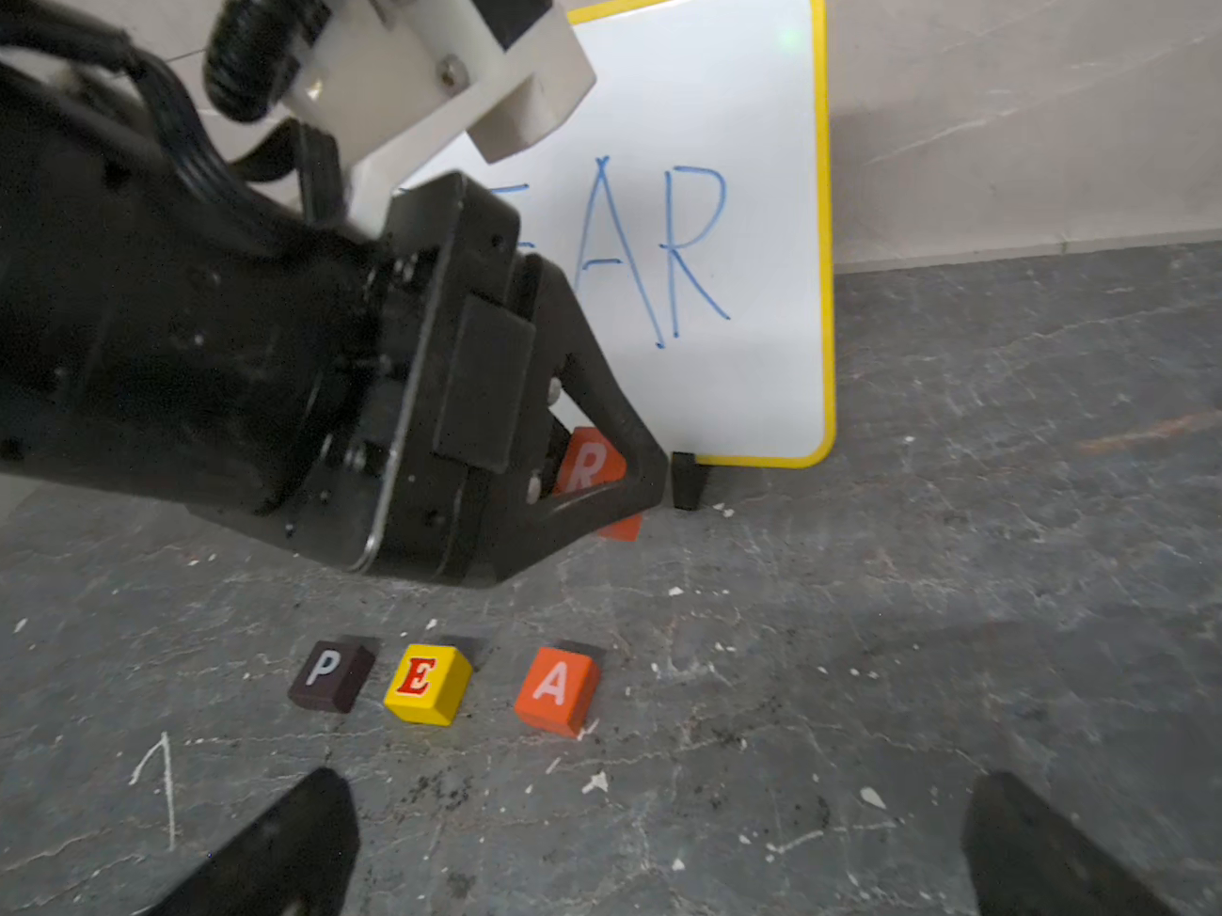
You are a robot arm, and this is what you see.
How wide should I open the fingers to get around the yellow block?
Roughly 1.3 inches.

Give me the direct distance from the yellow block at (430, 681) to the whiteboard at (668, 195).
They're about 9.6 inches apart.

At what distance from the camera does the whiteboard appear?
That's 12.0 inches.

